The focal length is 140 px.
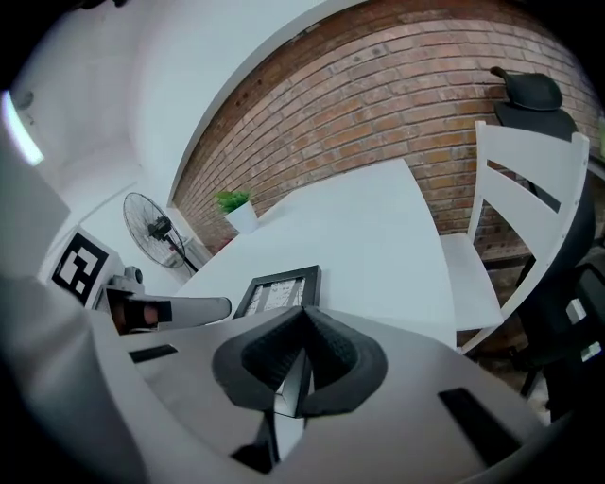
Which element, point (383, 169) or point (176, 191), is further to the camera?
point (176, 191)

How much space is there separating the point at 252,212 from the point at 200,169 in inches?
44.70

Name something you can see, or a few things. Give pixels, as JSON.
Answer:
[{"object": "white chair", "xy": [530, 190]}, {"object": "standing fan", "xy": [156, 230]}]

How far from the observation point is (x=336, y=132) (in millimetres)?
546

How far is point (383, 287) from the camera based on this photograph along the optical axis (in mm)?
130

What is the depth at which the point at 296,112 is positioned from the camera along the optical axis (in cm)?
55.1

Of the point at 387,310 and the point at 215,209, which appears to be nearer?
the point at 387,310

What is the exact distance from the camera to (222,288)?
0.265 m

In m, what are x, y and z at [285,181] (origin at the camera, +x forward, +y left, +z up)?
(0.822, 0.107, 0.336)

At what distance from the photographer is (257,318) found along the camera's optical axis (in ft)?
0.283

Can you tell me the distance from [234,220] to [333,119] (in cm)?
58.6

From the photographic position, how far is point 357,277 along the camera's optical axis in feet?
0.511

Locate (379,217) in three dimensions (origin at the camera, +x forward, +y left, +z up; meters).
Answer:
(0.228, -0.130, 0.034)

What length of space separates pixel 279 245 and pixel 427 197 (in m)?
0.692

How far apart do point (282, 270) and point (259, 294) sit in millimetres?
65

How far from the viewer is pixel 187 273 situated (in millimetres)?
1854

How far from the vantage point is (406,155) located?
47.5 centimetres
